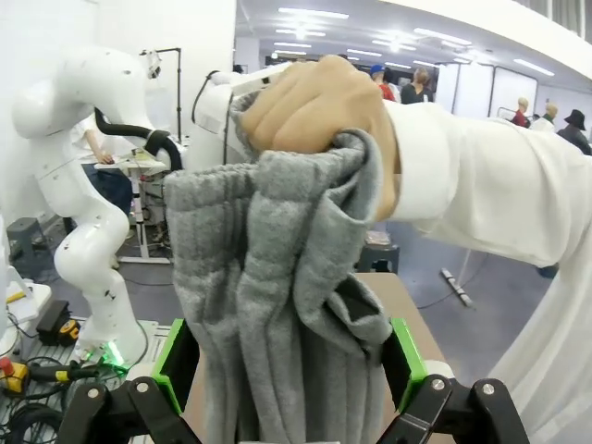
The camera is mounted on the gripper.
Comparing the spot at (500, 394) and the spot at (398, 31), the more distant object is the spot at (398, 31).
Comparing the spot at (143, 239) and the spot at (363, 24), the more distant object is the spot at (363, 24).
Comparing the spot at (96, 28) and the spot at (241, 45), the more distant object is the spot at (241, 45).
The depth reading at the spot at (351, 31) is 18.5ft.
